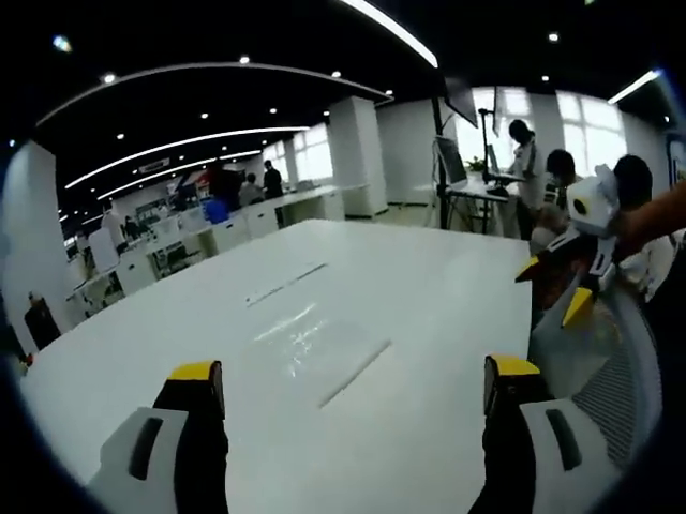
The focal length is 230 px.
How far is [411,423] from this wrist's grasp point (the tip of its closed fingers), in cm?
19.2

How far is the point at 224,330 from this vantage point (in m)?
0.432

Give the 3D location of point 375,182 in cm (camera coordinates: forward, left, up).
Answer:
(472.2, -57.0, 162.4)

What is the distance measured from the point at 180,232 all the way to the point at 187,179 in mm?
4362

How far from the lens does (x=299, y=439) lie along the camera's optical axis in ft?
0.677

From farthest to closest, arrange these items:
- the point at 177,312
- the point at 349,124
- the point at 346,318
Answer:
the point at 349,124, the point at 177,312, the point at 346,318

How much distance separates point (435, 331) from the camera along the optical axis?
1.195 feet

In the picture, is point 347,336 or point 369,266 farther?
point 369,266

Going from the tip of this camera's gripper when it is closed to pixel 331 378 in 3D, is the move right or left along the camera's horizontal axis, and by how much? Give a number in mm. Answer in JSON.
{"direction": "left", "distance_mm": 23}

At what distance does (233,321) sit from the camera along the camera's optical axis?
0.461m

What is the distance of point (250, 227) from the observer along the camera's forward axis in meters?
2.379

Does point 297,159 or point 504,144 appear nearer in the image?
point 504,144

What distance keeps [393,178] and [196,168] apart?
5.280 meters

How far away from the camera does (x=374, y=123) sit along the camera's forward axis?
4385 millimetres

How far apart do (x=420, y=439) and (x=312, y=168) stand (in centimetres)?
612.3

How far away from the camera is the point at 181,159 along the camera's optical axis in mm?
4444

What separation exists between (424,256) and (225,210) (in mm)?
2304

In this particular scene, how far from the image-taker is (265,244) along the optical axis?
102.2 centimetres

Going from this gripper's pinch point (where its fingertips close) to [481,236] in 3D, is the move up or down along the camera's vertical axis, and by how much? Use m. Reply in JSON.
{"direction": "up", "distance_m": 0.133}

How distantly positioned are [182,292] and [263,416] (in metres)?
0.621

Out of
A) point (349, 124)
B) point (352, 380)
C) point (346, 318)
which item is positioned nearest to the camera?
point (352, 380)

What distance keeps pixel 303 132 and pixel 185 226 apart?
4.730 m

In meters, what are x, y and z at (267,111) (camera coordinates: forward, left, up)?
(4.278, 1.918, 3.413)

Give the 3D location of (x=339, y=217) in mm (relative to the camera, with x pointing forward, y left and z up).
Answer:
(3768, 169, 663)

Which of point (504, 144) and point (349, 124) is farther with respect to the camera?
point (349, 124)

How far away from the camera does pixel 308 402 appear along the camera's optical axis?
263 mm

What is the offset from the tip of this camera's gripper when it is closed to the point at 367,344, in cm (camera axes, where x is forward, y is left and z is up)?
(24.0, -3.3, -9.6)
